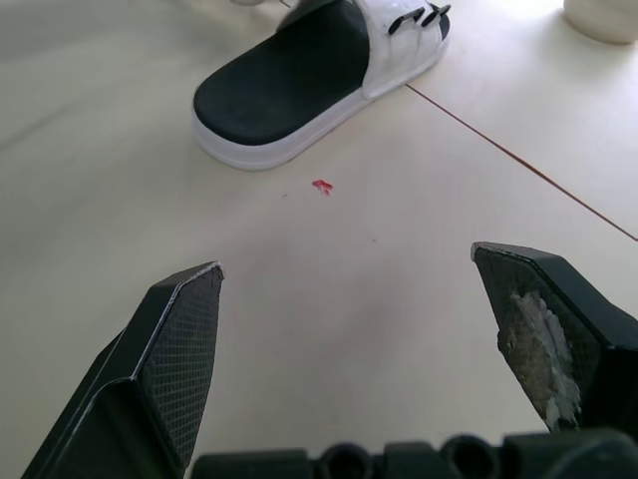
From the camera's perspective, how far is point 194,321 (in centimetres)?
8.1

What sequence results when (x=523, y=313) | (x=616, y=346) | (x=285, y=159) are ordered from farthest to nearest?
(x=285, y=159) > (x=523, y=313) > (x=616, y=346)

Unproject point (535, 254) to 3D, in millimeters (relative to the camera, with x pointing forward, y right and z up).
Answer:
(79, 45, -3)

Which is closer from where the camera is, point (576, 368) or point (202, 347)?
point (576, 368)

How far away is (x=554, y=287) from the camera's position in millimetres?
68

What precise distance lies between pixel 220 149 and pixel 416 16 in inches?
6.45

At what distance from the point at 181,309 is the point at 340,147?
0.219 m

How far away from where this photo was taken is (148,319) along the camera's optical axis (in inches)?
2.70

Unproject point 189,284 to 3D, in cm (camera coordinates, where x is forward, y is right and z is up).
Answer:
(8.0, -2.7, -0.9)

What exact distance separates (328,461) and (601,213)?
30.2cm

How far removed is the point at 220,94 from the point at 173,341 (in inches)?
8.96

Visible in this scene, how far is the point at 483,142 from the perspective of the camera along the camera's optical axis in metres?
0.303

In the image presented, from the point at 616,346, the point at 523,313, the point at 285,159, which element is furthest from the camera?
the point at 285,159

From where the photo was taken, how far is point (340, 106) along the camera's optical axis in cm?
26.8

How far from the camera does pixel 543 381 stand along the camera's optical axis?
0.071 meters

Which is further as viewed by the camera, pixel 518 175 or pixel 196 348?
pixel 518 175

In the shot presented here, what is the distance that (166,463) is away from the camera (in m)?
0.067

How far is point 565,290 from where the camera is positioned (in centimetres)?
6.7

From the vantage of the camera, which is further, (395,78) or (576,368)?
(395,78)

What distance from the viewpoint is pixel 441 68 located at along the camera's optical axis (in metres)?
0.329

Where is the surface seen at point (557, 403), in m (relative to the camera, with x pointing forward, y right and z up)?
(0.068, 0.043, -0.029)

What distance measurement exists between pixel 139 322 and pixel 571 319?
7.4 cm

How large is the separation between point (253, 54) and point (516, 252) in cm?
26.4
